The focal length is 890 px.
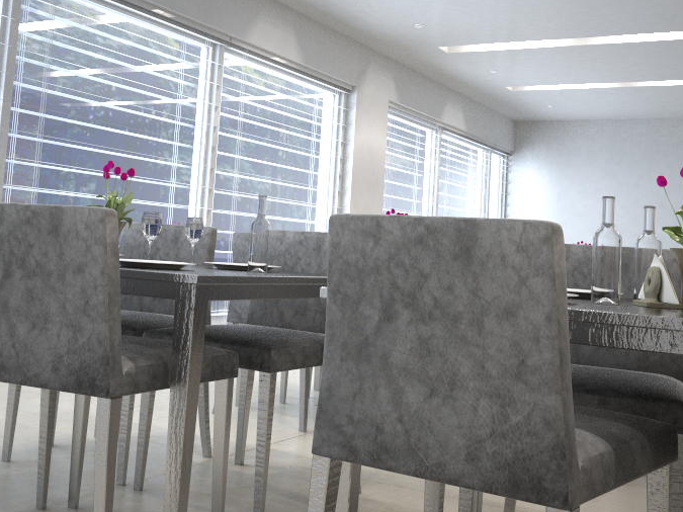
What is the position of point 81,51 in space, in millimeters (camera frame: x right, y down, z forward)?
(-1478, -1160, 4973)

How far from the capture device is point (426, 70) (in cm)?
850

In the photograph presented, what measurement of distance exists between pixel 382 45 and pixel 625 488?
17.2ft

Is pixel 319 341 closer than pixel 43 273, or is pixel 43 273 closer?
pixel 43 273

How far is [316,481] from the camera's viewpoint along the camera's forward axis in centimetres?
144

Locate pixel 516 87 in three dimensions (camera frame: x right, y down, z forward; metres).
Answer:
(1.83, -1.76, 9.26)

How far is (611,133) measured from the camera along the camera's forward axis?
10702 millimetres

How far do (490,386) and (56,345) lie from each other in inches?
39.0

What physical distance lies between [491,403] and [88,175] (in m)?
4.22

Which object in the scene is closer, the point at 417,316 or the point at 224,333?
the point at 417,316

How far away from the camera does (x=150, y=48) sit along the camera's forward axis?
215 inches

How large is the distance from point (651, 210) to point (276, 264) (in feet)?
4.37

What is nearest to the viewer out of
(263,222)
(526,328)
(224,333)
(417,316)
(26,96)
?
(526,328)

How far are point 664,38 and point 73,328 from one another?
6147mm

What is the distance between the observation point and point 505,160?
1120 centimetres

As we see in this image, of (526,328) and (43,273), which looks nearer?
(526,328)

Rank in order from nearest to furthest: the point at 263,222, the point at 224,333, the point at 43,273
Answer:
the point at 43,273 < the point at 263,222 < the point at 224,333

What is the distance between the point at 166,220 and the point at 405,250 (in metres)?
4.56

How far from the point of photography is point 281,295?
2.23 metres

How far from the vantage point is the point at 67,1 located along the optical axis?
4849 mm

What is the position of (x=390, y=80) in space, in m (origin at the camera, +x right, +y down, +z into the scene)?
(0.45, -1.60, 8.07)

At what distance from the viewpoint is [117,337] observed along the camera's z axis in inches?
72.2

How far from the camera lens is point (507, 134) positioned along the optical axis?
11.0m
